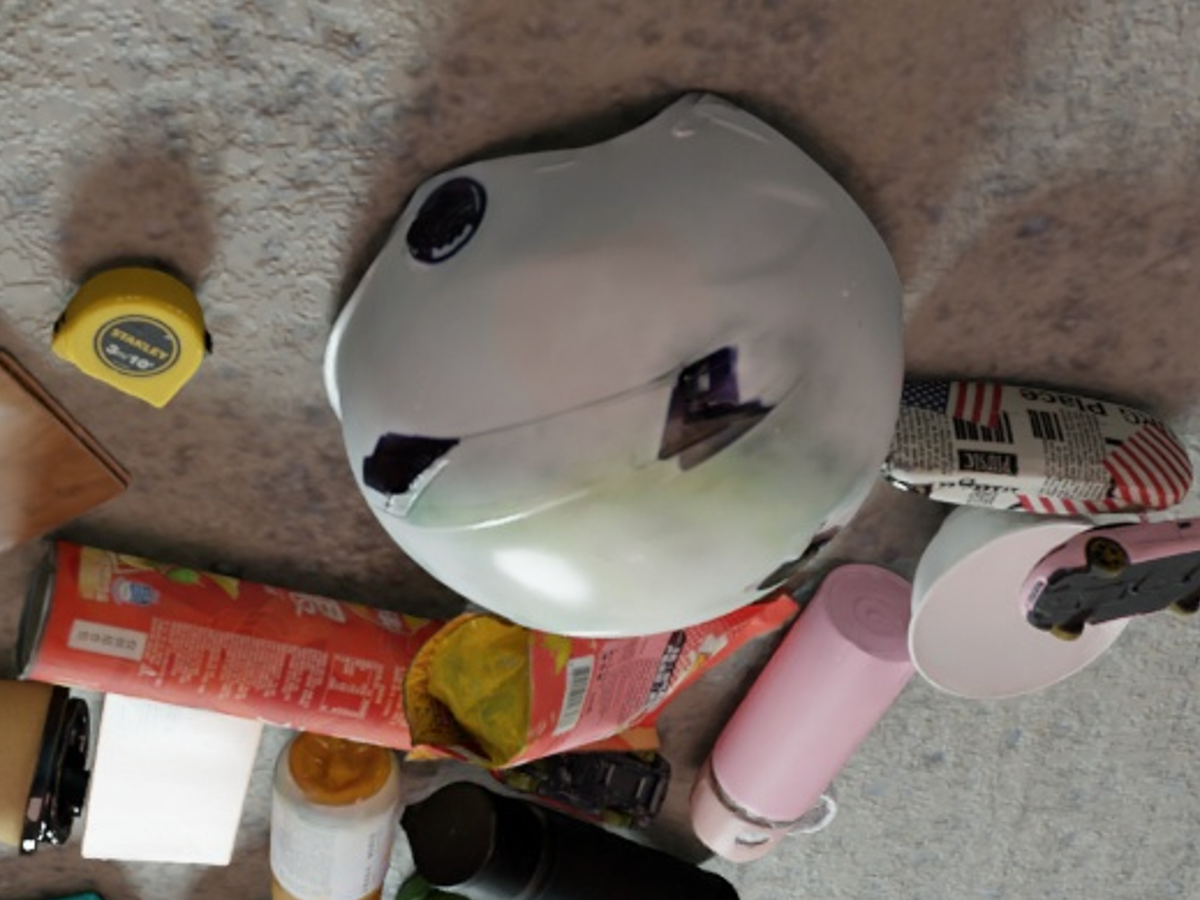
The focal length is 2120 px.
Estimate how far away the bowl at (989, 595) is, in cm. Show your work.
Edge pixels: (910, 623), (1130, 623)
Real size across the line of sight ≈ 10.9 cm
Size in pixels = 1130 - 910 = 220 px
Depth = focal length · real size / size in pixels = 2120 · 10.9 / 220 = 105.0 cm
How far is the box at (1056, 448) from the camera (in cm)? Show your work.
Edge pixels: (893, 434), (1192, 468)
Real size across the line of sight ≈ 14.1 cm
Size in pixels = √((1192 - 893)² + (468 - 434)²) = 301 px
Depth = focal length · real size / size in pixels = 2120 · 14.1 / 301 = 99.3 cm
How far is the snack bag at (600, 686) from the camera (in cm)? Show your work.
Edge pixels: (419, 648), (784, 623)
Real size across the line of sight ≈ 18.3 cm
Size in pixels = √((784 - 419)² + (648 - 623)²) = 366 px
Depth = focal length · real size / size in pixels = 2120 · 18.3 / 366 = 106.0 cm
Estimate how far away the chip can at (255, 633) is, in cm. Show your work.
Edge pixels: (27, 605), (403, 683)
Real size across the line of sight ≈ 18.8 cm
Size in pixels = √((403 - 27)² + (683 - 605)²) = 384 px
Depth = focal length · real size / size in pixels = 2120 · 18.8 / 384 = 103.8 cm
